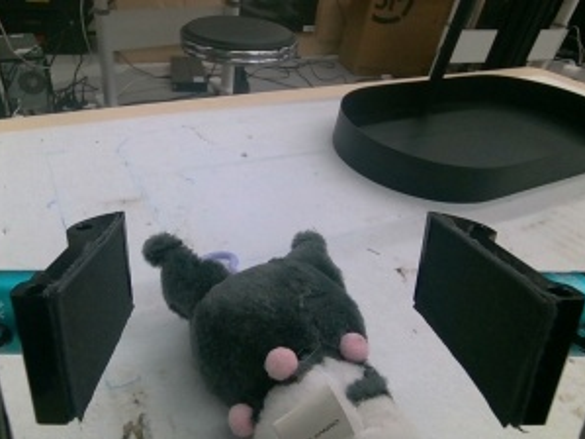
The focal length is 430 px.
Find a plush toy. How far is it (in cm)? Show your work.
Position in the image: (272, 314)
Edge pixels: (212, 389), (360, 318)
Size in pixels = sqrt((360 - 212)^2 + (389 - 318)^2) = 164 px
True size ≈ 6.0 cm
Depth = focal length * true size / size in pixels = 430 * 6.0 / 164 = 15.7 cm
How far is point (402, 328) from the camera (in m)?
0.21
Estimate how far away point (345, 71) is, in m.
2.53
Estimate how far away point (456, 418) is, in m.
0.18
